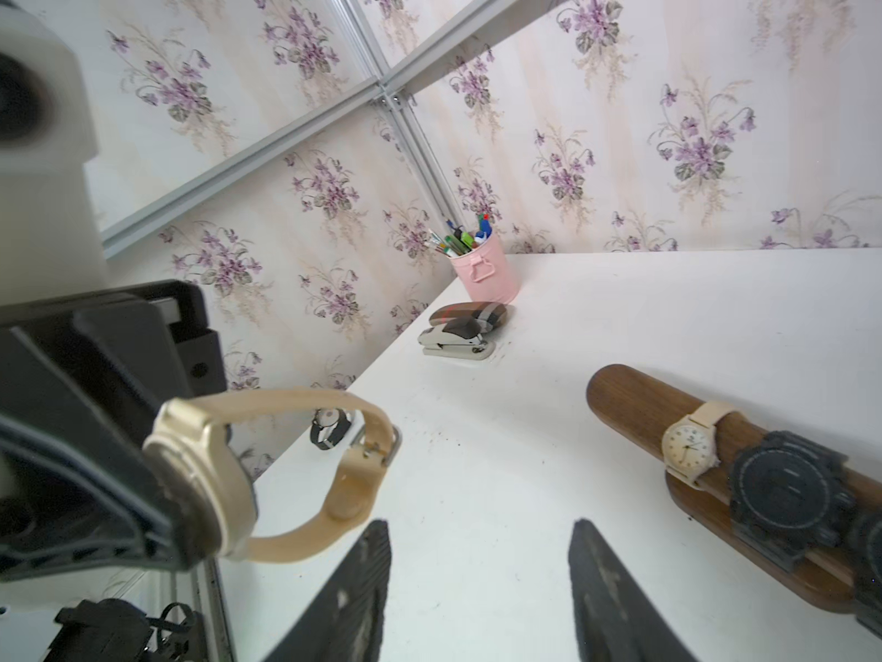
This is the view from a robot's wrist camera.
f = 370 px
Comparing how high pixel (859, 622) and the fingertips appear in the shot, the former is lower.
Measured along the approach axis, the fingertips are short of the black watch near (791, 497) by 7.8 cm.
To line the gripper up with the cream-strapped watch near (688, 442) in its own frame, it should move 14.1 cm right and 8.5 cm down.
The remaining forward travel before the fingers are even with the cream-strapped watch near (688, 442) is 12.8 cm.
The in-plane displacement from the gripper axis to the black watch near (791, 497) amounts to 16.9 cm right and 7.6 cm down.
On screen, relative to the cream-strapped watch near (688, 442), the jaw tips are lower.
